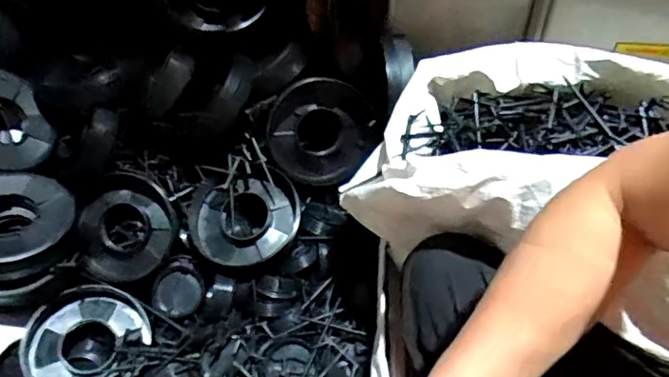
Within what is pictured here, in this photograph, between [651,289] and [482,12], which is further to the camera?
[482,12]

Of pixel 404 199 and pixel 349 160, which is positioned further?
pixel 349 160

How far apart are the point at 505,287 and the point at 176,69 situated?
55.2 cm

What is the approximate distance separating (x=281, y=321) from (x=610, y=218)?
1.664ft

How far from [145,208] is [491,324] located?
22.70 inches

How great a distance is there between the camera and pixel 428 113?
637mm

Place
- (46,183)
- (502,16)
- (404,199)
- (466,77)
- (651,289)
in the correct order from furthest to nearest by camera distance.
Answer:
(502,16) > (46,183) > (466,77) > (404,199) > (651,289)

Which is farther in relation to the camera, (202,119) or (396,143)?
(202,119)

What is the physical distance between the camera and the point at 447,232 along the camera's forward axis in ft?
1.84

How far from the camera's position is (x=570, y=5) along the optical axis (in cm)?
70.8

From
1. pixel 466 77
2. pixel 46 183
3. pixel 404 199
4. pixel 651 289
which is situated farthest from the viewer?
pixel 46 183

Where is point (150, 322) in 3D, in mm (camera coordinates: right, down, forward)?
(-254, 185, 744)

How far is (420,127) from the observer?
63.5cm

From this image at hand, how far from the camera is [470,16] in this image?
87.0cm

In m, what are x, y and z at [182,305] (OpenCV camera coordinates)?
(-0.209, 0.161, 0.743)

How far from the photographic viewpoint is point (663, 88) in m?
0.61

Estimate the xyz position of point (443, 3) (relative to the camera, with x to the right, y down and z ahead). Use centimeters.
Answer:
(17.7, -30.0, 87.3)

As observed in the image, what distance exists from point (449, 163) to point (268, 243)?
0.36 metres

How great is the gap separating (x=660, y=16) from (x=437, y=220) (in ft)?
1.36

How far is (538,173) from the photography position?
420 mm

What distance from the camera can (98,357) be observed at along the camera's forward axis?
0.73 meters

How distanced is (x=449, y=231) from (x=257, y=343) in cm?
31.9

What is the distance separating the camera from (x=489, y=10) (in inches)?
33.20
